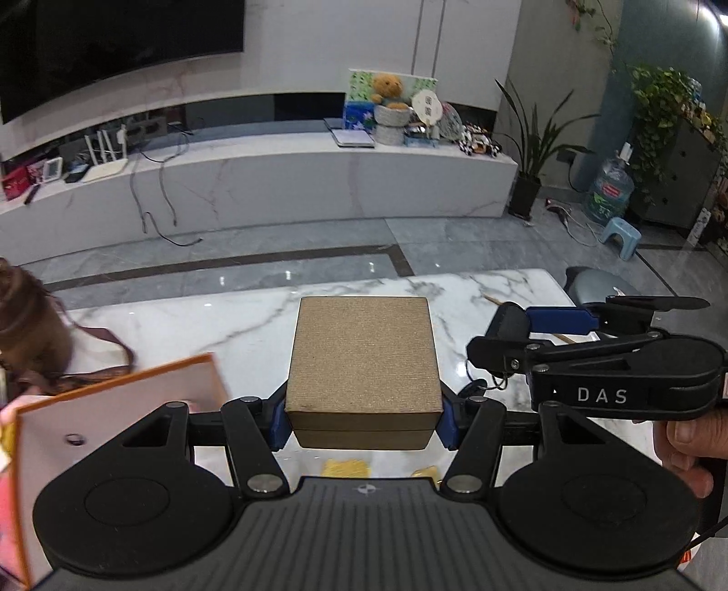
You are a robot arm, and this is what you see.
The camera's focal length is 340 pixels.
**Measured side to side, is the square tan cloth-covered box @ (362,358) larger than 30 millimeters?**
yes

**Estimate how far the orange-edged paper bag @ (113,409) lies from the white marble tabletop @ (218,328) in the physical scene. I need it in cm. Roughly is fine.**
19 centimeters

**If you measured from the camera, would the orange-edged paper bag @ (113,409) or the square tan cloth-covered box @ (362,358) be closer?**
the square tan cloth-covered box

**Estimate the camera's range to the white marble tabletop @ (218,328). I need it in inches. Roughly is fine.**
16 inches

